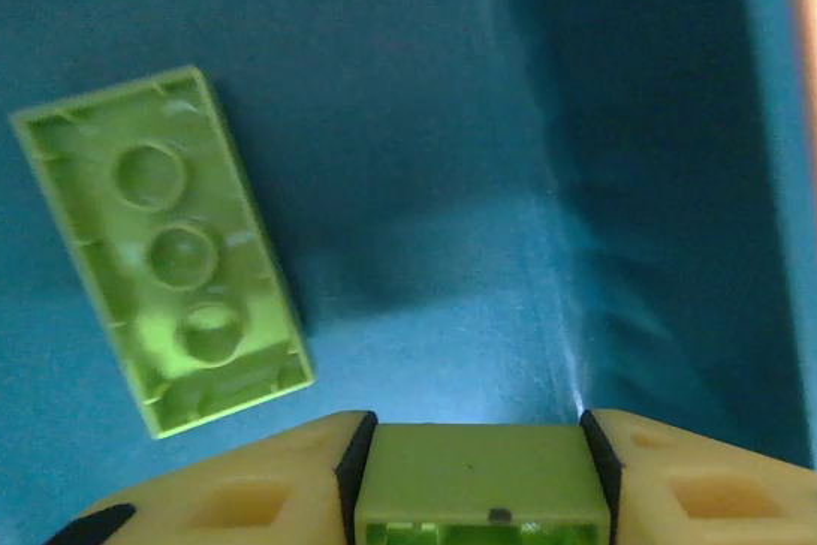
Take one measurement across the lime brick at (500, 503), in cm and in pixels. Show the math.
Real span ≈ 3.2 cm
Edges: (356, 503), (606, 503)
Apparent span = 606 - 356 = 250 px
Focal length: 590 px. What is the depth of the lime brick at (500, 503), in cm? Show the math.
Depth = focal length · real span / apparent span = 590 · 3.2 / 250 = 7.6 cm
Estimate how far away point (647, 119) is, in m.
0.099
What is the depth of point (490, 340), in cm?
13.6
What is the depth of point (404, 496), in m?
0.076
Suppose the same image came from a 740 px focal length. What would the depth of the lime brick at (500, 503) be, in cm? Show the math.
Depth = focal length · real span / apparent span = 740 · 3.2 / 250 = 9.5 cm
